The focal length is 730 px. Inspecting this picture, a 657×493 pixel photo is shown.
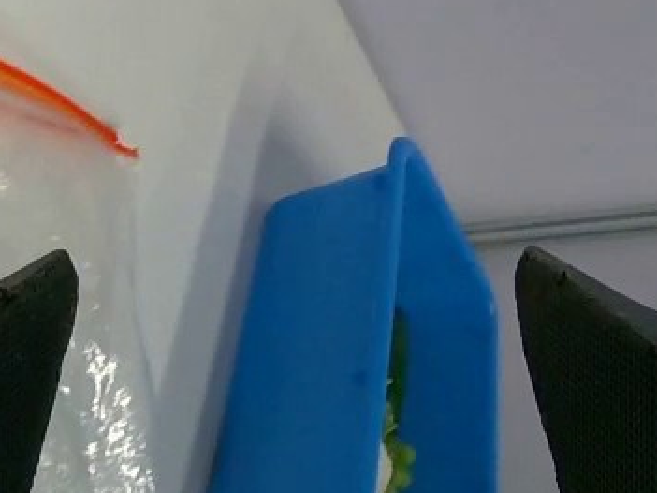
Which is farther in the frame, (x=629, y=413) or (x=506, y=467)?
(x=506, y=467)

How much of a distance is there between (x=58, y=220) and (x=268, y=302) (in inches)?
7.81

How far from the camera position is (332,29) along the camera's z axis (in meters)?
0.767

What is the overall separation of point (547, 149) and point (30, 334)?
950 millimetres

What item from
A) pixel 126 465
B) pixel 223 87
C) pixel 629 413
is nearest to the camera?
pixel 629 413

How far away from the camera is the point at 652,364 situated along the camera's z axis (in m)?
0.096

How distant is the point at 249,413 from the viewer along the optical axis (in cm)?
49.9

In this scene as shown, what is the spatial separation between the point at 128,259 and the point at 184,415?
10.9cm

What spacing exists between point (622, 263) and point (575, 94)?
0.296 meters

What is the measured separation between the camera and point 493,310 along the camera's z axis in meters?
0.745

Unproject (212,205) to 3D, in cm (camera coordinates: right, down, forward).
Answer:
(-8.3, -3.0, 51.1)

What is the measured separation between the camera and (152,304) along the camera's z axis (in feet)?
1.451

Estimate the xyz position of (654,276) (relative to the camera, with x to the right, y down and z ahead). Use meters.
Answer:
(0.455, 0.039, 1.041)

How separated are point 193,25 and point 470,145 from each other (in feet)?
1.895

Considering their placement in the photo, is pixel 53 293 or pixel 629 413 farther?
pixel 53 293

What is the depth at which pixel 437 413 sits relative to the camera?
72.2cm

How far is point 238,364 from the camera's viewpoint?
527 millimetres

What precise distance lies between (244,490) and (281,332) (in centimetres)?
10.6

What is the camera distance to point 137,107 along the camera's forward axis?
444 mm

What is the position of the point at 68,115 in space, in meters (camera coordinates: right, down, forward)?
(-0.143, -0.072, 0.387)

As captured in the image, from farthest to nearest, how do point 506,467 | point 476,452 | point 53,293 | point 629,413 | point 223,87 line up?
point 506,467 → point 476,452 → point 223,87 → point 53,293 → point 629,413

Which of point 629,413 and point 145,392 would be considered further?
point 145,392

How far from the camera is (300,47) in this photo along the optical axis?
687mm
